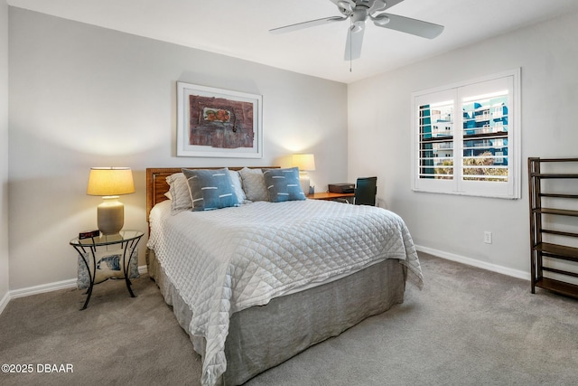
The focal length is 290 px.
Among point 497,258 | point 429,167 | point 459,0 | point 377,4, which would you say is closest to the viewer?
point 377,4

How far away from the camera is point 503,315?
2258 millimetres

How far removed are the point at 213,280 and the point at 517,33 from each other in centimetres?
376

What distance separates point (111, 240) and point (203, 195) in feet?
2.86

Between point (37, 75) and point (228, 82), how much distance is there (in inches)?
74.6

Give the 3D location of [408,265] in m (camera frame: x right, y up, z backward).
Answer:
(1.00, -0.60, -2.43)

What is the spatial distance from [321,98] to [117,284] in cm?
372

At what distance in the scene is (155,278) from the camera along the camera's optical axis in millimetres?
2875

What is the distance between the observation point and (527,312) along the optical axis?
90.9 inches

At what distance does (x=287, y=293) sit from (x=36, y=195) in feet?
8.51

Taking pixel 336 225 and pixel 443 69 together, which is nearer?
pixel 336 225

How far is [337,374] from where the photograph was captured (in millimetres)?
1631

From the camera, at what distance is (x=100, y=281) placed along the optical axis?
8.30 feet

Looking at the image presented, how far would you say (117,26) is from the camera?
295cm

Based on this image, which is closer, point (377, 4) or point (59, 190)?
point (377, 4)

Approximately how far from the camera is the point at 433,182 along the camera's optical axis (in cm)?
381

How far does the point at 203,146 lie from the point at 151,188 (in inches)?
31.0

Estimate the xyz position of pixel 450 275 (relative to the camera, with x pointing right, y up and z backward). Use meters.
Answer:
(1.73, -0.88, -3.13)

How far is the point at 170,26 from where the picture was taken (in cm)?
294

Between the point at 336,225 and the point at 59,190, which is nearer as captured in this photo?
the point at 336,225

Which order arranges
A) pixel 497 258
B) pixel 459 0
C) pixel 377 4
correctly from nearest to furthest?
1. pixel 377 4
2. pixel 459 0
3. pixel 497 258

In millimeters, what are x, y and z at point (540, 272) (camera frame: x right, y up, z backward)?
(2393, -756, -2773)

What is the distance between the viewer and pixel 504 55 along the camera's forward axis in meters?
3.11
